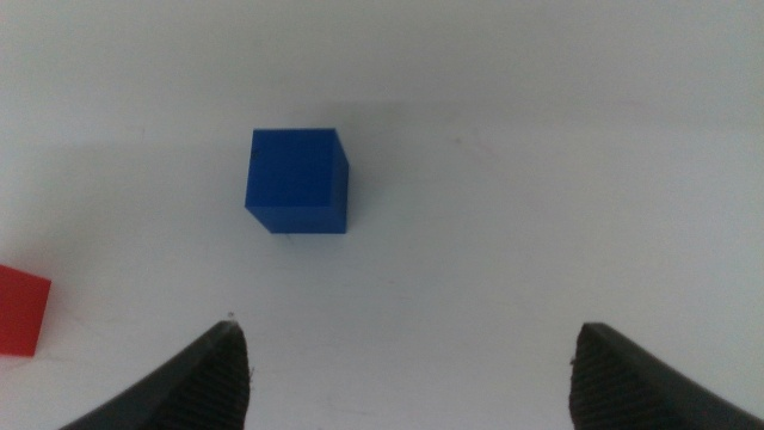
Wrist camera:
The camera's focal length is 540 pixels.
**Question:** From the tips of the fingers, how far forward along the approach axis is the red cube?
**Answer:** 18.4 cm

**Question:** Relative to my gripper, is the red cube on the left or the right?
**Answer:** left

